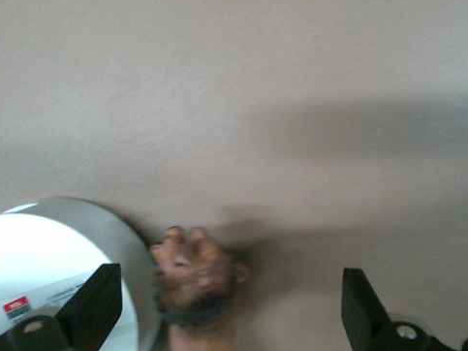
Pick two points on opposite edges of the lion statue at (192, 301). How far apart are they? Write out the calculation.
Real span ≈ 3.2 cm
Edges: (155, 301), (236, 301)
Span in pixels = 236 − 155 = 81 px
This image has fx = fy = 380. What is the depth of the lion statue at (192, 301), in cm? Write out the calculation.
Distance from the camera = focal length × real span / span in pixels = 380 × 3.2 / 81 = 15.0 cm
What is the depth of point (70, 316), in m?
0.115
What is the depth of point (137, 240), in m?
0.205
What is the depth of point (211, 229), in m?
0.207
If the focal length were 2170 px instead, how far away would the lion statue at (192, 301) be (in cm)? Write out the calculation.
Distance from the camera = focal length × real span / span in pixels = 2170 × 3.2 / 81 = 85.7 cm
